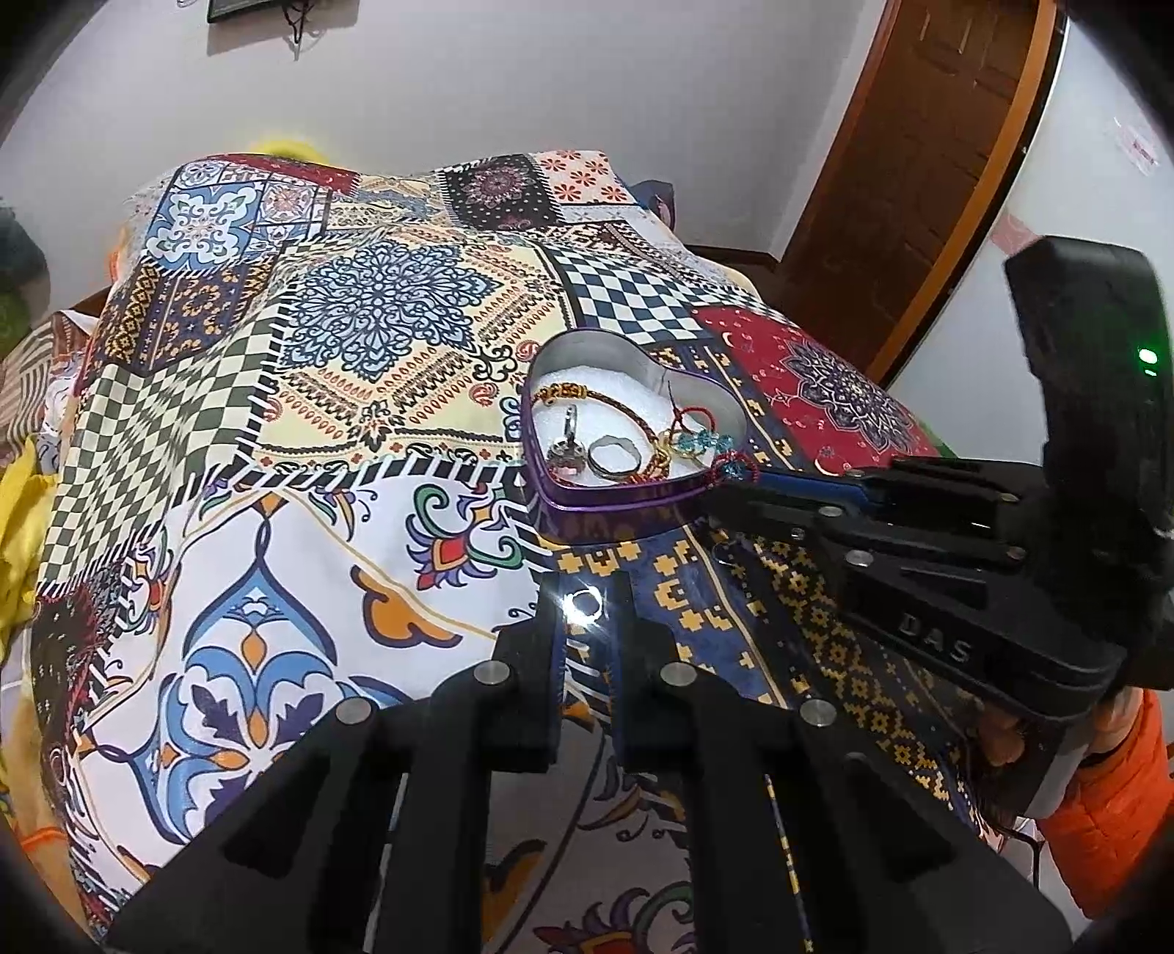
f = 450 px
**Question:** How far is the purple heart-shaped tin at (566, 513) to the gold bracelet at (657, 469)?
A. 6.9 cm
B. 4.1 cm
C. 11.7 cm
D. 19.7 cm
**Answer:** B

